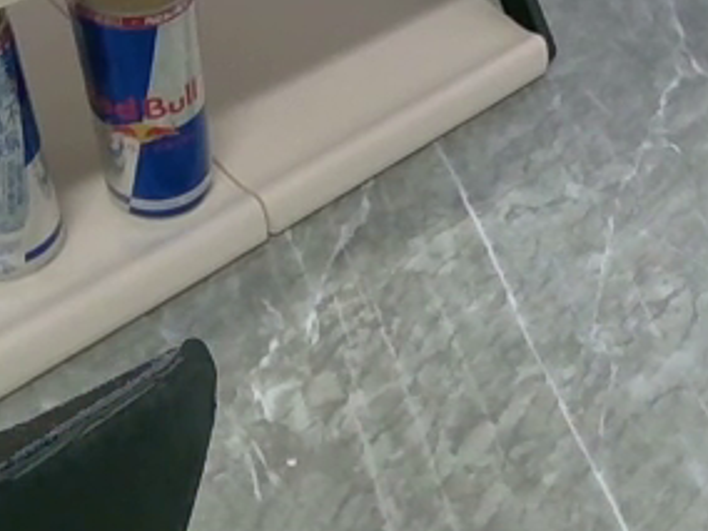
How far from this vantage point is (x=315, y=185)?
1.807 ft

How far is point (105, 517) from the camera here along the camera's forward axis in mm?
118

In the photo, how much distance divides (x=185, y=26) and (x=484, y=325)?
21.5 centimetres

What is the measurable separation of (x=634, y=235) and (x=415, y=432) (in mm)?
192

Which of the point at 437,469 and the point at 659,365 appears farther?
the point at 659,365

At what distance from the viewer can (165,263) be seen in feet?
1.664

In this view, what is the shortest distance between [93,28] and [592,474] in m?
0.307

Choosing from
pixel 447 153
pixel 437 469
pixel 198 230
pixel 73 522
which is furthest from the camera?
pixel 447 153

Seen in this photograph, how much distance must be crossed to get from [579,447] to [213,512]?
7.05 inches

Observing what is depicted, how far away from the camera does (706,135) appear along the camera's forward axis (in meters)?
0.632

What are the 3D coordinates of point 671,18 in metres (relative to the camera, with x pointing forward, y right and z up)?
(0.704, 0.238, 0.186)

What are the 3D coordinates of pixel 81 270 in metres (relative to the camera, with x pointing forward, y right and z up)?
(0.498, -0.129, -0.002)

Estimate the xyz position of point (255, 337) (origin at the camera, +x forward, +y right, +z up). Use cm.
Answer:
(51.1, -4.8, -3.7)

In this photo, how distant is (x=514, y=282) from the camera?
54.4 centimetres

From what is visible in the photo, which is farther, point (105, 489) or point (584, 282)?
point (584, 282)

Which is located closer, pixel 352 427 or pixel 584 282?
pixel 352 427

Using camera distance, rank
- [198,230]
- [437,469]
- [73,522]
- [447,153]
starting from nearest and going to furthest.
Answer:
[73,522] < [437,469] < [198,230] < [447,153]

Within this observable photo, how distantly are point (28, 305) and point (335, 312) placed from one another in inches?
5.74

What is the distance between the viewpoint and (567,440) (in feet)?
1.598

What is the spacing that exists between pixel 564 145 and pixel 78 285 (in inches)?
11.89

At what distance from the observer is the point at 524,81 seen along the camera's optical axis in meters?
0.632

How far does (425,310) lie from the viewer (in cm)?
52.8

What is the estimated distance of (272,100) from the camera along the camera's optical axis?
0.580m
